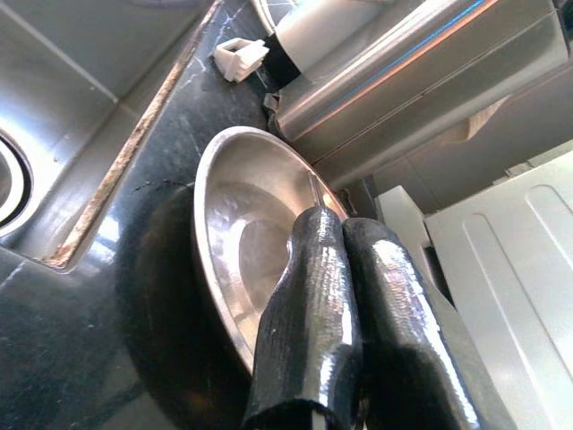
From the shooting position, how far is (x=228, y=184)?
0.231 m

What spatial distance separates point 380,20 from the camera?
348 millimetres

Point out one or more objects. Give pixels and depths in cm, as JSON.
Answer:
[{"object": "wide steel dish", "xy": [241, 241], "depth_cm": 23.0}]

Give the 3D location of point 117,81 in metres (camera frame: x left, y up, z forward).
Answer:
(0.247, 0.190, 0.506)

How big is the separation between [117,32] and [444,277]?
0.543 meters

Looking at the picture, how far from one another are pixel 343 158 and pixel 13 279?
0.974 feet

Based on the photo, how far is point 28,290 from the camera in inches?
4.82

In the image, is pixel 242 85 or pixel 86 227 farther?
pixel 242 85

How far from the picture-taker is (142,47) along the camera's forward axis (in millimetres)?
472

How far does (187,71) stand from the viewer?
27.7cm

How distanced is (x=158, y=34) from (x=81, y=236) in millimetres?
397

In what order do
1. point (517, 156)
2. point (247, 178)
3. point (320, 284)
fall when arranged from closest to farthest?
point (320, 284)
point (247, 178)
point (517, 156)

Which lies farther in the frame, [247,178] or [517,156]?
[517,156]

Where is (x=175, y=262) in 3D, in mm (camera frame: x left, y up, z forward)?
(59, -24, 181)

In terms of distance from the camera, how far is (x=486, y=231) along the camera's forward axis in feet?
1.550

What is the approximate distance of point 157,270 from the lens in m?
0.170

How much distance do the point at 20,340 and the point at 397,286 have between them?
4.76 inches

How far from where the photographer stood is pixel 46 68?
0.462 meters
